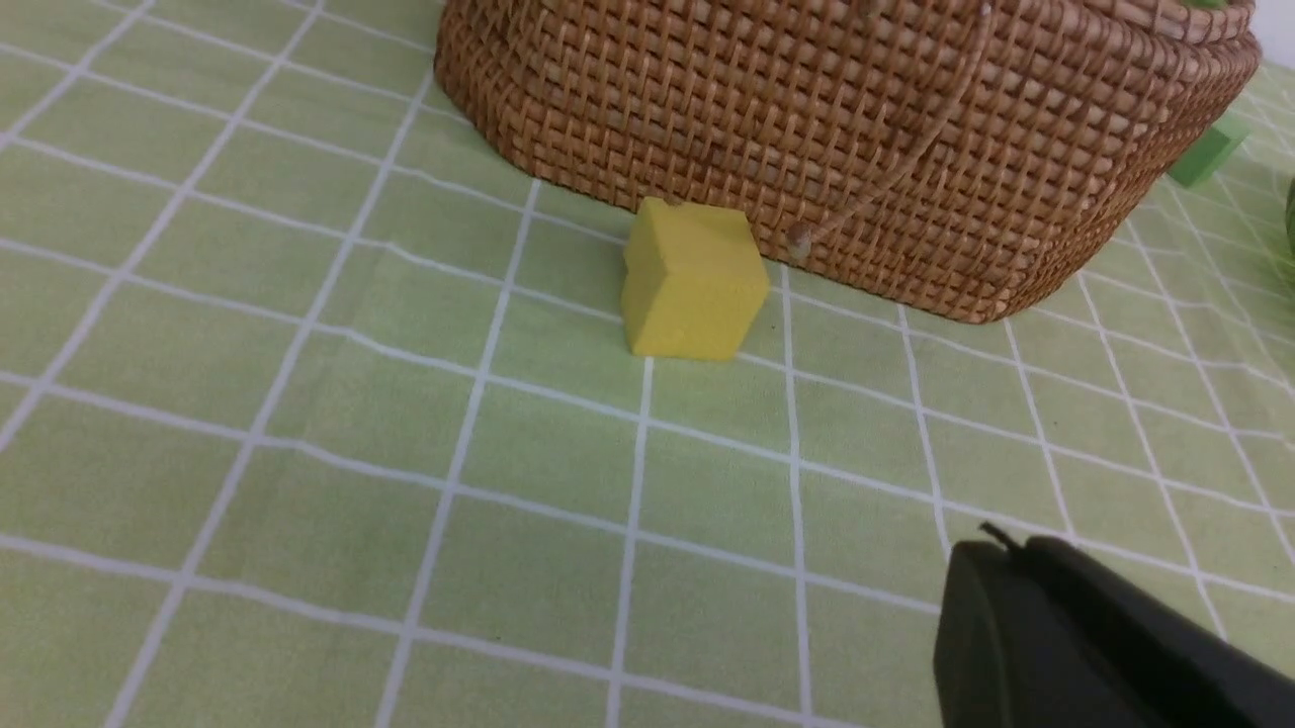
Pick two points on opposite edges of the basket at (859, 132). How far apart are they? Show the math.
Real size ≈ 21.7 cm
Edge pixels: (509, 161), (1174, 161)
Apparent size = 1174 - 509 = 665 px
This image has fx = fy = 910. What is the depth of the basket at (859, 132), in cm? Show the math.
Depth = focal length × real size / apparent size = 910 × 21.7 / 665 = 29.7 cm
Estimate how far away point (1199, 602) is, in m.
0.280
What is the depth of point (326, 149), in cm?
29.7
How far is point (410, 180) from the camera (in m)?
0.298
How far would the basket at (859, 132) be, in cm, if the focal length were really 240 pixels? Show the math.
Depth = focal length × real size / apparent size = 240 × 21.7 / 665 = 7.8 cm
